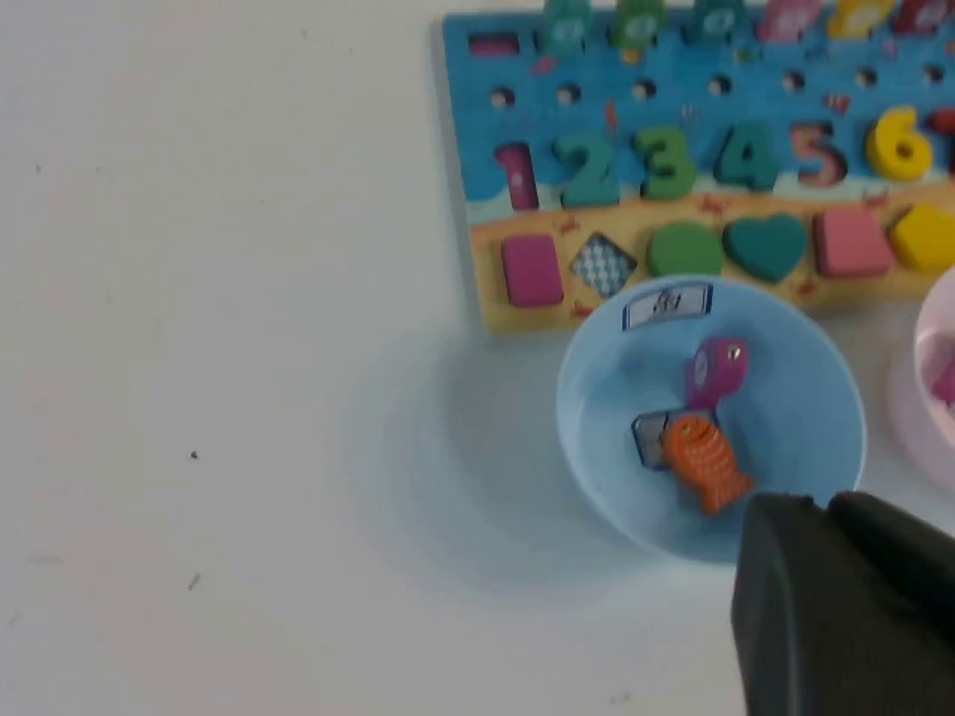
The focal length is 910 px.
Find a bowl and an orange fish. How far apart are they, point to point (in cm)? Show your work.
Bowl: pixel (794, 421), depth: about 38.4 cm
Orange fish: pixel (697, 451), depth: about 37.4 cm
Difference in the image plane: about 4.4 cm
Depth difference = 38.4 - 37.4 = 1.0 cm
Total distance = sqrt(difference in the image plane^2 + depth difference^2) = sqrt(4.4^2 + 1.0^2) = 4.5 cm
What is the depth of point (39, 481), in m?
0.372
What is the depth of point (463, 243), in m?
0.421
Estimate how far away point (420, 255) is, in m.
0.418
